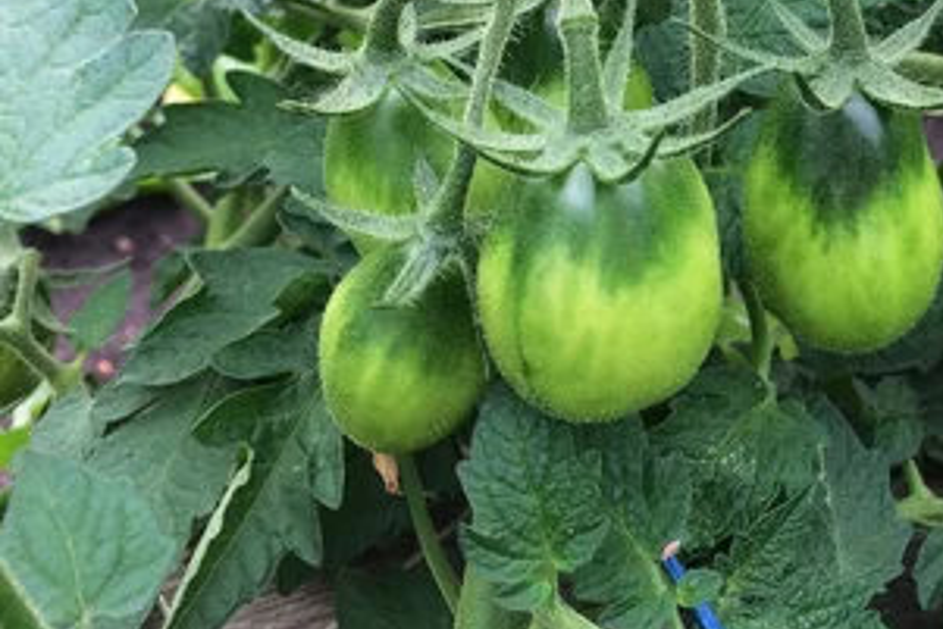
So how far away from us is the striped green tomato at (603, 289) in this picture? I need it in cm. -> 47.2 cm.
What's the spatial distance between the striped green tomato at (603, 289) and the tomato cluster at (621, 270)? I need it in cm. -> 0.5 cm.
What is the depth value of pixel (791, 517)? I need it in cm. -> 50.2 cm.
Could you estimate how far the tomato cluster at (621, 270) is from the camera? I need it in cm. -> 47.3 cm.
Where along the depth axis is pixel (534, 445), counting from the camera? I need it in cm. -> 50.4 cm.
Between pixel (828, 126) and pixel (825, 245), what's the distance? I need it in cm. -> 2.4 cm.
Camera distance of pixel (828, 126)? I need it in cm. -> 50.3 cm.
